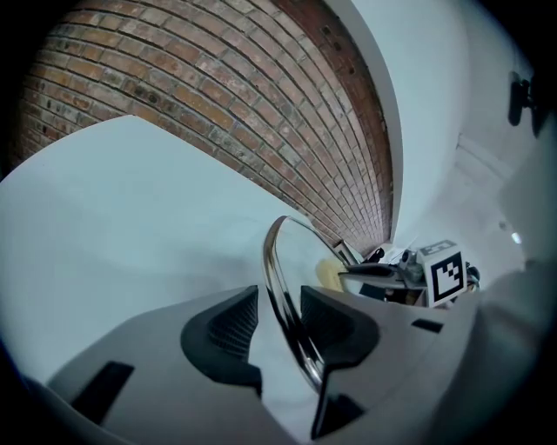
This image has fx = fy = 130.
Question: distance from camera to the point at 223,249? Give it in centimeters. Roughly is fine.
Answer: I'd estimate 18cm.

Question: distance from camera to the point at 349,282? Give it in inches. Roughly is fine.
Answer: The camera is 7in from the point at 349,282.

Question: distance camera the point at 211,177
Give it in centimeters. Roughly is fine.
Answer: Looks like 28cm.

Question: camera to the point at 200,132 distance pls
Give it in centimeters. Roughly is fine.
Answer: Approximately 37cm.

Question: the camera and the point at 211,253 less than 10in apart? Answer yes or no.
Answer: yes

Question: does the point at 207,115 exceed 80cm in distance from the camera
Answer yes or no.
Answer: no

